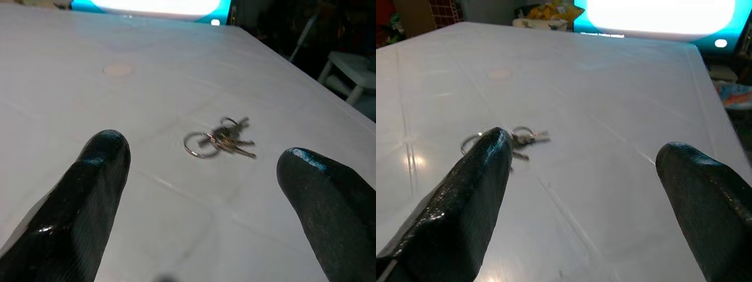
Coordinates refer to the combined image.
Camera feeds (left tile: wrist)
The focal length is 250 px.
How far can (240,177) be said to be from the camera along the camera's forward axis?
0.799 ft

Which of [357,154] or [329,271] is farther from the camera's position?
[357,154]

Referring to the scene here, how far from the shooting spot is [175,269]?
0.167 m

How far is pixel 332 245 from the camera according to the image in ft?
0.233

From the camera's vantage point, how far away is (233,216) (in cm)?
20.8

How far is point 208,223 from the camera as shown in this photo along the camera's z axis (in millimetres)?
199

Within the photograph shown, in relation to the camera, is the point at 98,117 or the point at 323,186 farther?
the point at 98,117

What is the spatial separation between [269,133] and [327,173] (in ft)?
0.795

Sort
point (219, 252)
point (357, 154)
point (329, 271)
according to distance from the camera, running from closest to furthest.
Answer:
point (329, 271)
point (219, 252)
point (357, 154)

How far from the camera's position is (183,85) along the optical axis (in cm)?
38.7

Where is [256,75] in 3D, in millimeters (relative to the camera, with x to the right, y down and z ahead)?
(129, -124, 465)

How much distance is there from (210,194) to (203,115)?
0.130 meters

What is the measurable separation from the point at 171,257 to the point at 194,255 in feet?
0.055

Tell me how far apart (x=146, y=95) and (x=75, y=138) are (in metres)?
0.124

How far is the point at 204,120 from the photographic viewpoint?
0.315m

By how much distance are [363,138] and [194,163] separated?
0.249 m

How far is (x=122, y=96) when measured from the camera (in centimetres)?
33.6

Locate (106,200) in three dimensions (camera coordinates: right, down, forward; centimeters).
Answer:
(-2.5, 1.8, 7.6)

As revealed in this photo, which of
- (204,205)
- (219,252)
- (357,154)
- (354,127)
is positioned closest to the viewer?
(219,252)

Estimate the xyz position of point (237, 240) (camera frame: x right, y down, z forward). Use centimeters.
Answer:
(3.8, 7.6, 19.1)

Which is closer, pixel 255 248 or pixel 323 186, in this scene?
pixel 323 186

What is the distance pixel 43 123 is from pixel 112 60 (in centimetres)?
19.9

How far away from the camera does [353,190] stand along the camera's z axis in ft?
0.223
